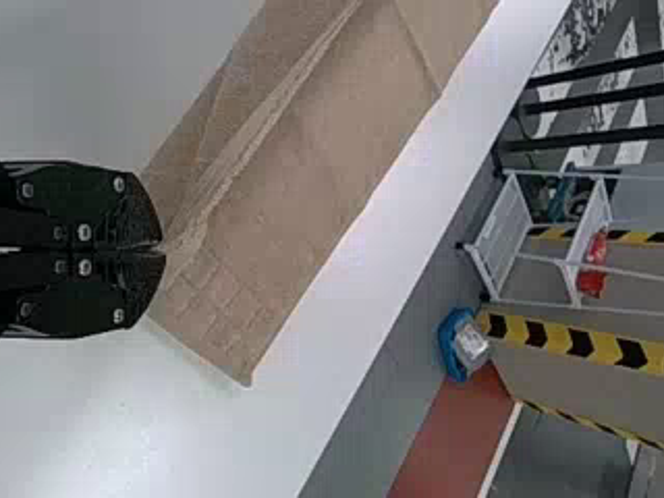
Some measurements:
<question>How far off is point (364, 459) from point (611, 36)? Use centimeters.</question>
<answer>I'd say 377 centimeters.</answer>
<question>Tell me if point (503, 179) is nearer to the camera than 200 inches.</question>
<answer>Yep</answer>
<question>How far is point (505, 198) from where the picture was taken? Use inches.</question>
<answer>Maybe 91 inches.</answer>
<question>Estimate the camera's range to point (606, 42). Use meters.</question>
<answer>I'd say 3.58 meters.</answer>
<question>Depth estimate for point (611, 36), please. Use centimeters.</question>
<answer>The camera is 365 centimeters from point (611, 36).</answer>
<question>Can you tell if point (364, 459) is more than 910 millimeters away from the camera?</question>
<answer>Yep</answer>
